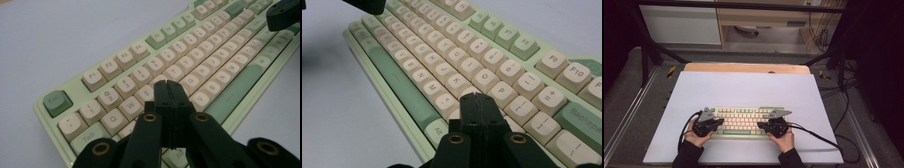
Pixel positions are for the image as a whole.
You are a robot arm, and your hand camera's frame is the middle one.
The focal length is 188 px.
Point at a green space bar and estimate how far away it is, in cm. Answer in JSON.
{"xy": [394, 77], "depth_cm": 17.3}
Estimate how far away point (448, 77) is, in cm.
16.2
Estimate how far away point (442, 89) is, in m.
0.156
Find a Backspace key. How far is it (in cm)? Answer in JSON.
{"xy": [588, 122], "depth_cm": 11.6}
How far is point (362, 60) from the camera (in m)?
0.203
